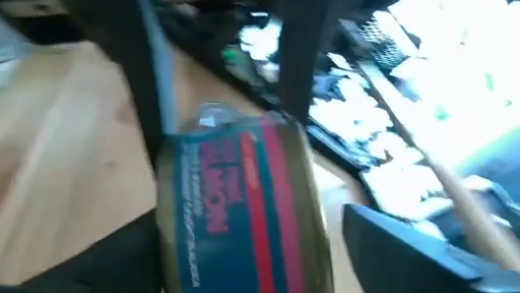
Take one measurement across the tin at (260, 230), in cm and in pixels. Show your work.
True size ~ 4.1 cm
Opposite edges: (162, 242), (322, 223)
Apparent size = sqrt((322 - 162)**2 + (242 - 223)**2) = 161 px
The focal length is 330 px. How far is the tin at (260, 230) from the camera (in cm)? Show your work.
Distance from the camera = focal length * true size / apparent size = 330 * 4.1 / 161 = 8.4 cm
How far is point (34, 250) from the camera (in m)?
0.166
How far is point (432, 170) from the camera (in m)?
0.309
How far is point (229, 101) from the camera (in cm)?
43.6
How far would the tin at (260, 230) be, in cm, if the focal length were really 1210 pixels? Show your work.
Distance from the camera = focal length * true size / apparent size = 1210 * 4.1 / 161 = 30.8 cm
